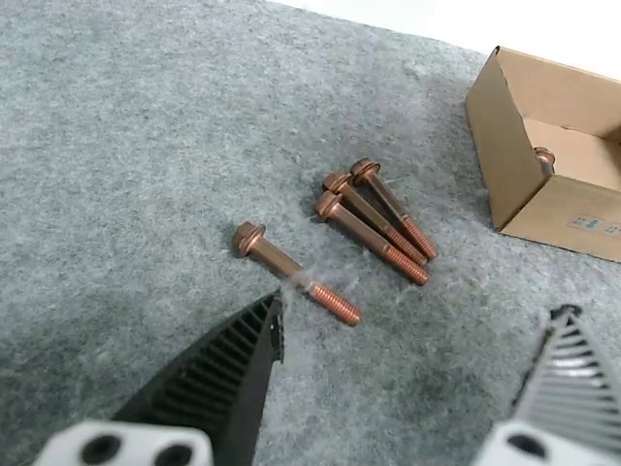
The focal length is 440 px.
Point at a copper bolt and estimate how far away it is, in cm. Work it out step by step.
Position in the image: (328, 208)
Edge pixels: (320, 196), (414, 282)
Span in the image = √((414 − 320)² + (282 − 196)²) = 127 px
True span ≈ 7.1 cm
Depth = focal length × true span ÷ span in the image = 440 × 7.1 ÷ 127 = 24.6 cm
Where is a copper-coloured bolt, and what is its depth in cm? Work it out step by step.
Position in the image: (248, 242)
Edge pixels: (236, 230), (350, 303)
Span in the image = √((350 − 236)² + (303 − 230)²) = 135 px
True span ≈ 6.9 cm
Depth = focal length × true span ÷ span in the image = 440 × 6.9 ÷ 135 = 22.5 cm
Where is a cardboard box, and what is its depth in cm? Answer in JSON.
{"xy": [527, 102], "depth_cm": 37.6}
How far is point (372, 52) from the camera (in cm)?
39.9
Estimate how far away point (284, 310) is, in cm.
21.3
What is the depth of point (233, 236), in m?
0.23
